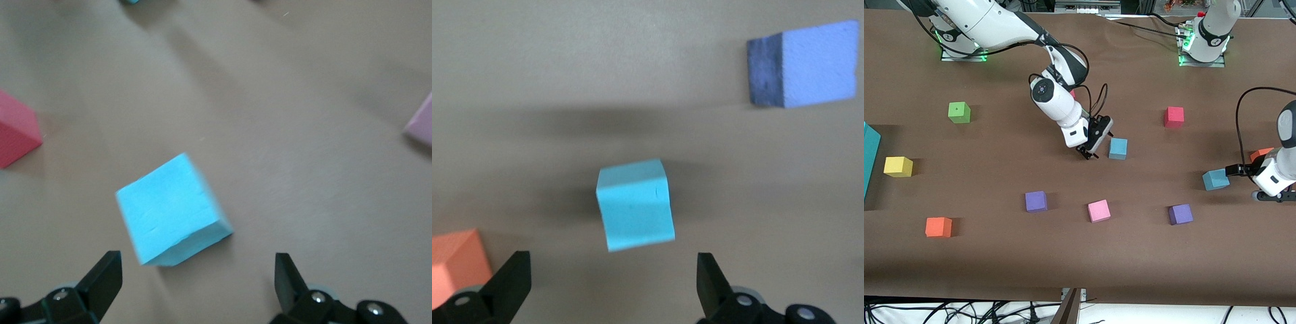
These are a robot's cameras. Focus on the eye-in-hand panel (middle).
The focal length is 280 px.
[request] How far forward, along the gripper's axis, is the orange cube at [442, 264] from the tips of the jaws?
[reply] 7.9 centimetres
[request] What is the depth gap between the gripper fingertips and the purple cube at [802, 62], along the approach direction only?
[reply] 6.5 centimetres
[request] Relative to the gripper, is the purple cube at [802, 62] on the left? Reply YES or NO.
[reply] NO
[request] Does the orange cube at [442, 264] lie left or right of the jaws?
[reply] Left
